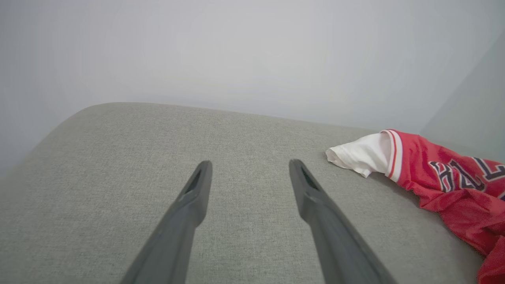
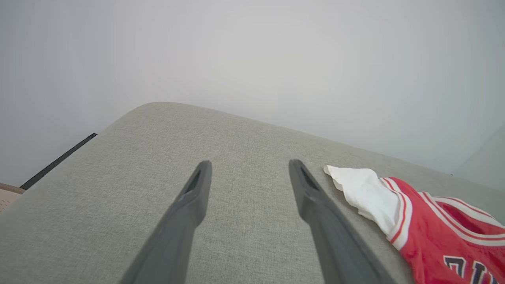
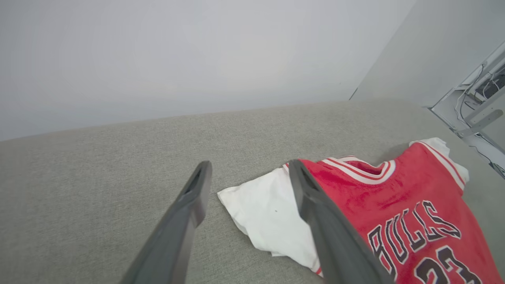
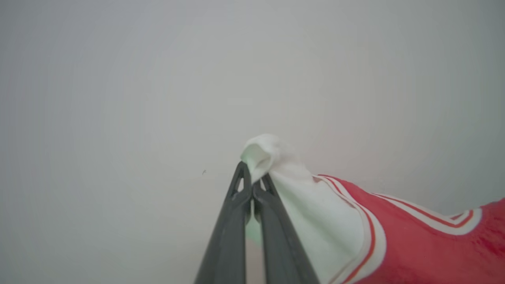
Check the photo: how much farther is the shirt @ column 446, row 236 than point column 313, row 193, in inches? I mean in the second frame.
6.6 inches
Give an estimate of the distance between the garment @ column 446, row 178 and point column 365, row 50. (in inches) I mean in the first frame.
14.9 inches
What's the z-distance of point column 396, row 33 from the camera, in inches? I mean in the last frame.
14.4 inches
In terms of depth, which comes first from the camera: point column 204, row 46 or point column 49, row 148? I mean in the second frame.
point column 204, row 46
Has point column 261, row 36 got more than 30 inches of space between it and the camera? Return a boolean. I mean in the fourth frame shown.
false
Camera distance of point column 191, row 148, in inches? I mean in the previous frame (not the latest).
12.2 inches
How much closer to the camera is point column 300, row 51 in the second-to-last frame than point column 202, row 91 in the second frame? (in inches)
5.2 inches
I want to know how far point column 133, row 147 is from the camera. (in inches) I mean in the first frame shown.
11.2 inches
